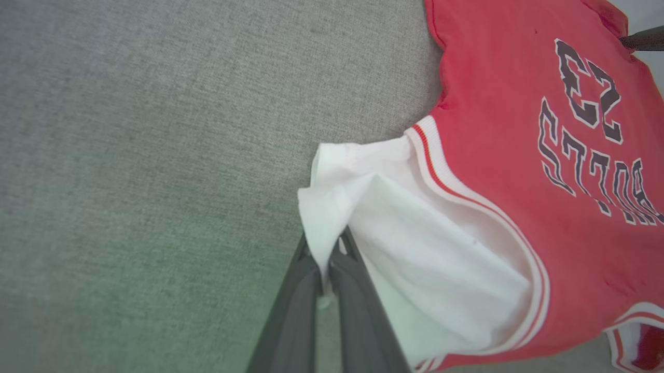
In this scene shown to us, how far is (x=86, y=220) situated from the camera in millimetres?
92

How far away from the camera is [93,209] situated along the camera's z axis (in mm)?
93

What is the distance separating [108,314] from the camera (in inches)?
3.68

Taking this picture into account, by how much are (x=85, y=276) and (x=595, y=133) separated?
331 millimetres

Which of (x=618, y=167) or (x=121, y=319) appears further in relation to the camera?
(x=618, y=167)

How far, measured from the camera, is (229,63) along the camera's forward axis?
0.371 feet

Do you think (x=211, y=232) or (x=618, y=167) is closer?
(x=211, y=232)

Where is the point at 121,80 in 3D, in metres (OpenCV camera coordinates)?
(-0.086, -0.047, 0.099)

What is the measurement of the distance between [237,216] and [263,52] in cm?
7.8

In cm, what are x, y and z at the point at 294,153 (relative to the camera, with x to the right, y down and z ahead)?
(-1.8, -2.0, 11.8)

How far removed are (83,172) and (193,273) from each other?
56mm

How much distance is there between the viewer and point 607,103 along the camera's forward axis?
0.211m

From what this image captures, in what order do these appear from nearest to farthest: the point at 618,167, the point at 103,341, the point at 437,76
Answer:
the point at 103,341 < the point at 437,76 < the point at 618,167

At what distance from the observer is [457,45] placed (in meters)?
0.146

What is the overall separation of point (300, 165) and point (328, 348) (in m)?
0.087

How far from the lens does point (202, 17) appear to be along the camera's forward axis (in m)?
0.112

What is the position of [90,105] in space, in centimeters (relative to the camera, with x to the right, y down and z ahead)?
(-9.5, -3.6, 9.4)

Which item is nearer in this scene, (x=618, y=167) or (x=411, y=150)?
(x=411, y=150)

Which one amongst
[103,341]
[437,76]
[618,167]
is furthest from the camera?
[618,167]

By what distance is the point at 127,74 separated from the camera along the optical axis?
0.100 meters

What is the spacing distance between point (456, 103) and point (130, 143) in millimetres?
155

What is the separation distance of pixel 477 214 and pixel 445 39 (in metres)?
0.103

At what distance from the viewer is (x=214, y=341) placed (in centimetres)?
10.5
